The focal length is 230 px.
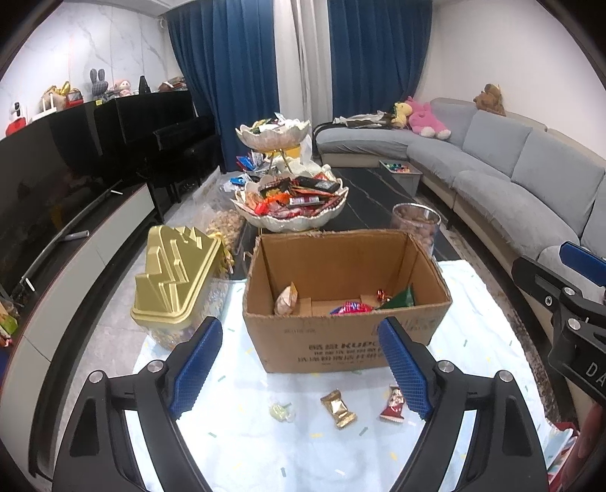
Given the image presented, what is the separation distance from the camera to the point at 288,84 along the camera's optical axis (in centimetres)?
192.3

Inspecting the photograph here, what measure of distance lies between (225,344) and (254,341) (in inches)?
5.51

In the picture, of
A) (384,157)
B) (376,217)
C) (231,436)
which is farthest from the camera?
(384,157)

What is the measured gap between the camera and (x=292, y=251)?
35.1 cm

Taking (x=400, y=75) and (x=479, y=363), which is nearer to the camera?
(x=479, y=363)

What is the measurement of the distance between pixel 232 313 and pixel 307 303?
14.2cm

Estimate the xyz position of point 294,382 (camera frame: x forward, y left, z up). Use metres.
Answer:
(0.307, 0.008, -0.184)

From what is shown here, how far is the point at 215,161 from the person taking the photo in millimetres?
2273

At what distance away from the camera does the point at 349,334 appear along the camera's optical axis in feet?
0.790

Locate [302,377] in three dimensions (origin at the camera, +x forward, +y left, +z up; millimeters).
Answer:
(313, -3, -178)

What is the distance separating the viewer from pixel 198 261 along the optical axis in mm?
362

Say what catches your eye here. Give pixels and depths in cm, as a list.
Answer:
- gold-wrapped candy (338,408): 26.3 cm
- gold lidded container (175,280): 31.4 cm
- tan packet (286,298): 36.5 cm
- open cardboard box (341,340): 24.9 cm
- two-tier shell-shaped snack stand (289,211): 50.3 cm
- pale yellow candy (281,411): 26.7 cm

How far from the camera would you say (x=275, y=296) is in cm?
41.0

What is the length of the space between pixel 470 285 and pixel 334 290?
30.7cm

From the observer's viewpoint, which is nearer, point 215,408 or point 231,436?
point 231,436

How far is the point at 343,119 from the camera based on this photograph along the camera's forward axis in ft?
6.015

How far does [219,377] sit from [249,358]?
0.191 feet

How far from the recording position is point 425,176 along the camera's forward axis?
1462 millimetres
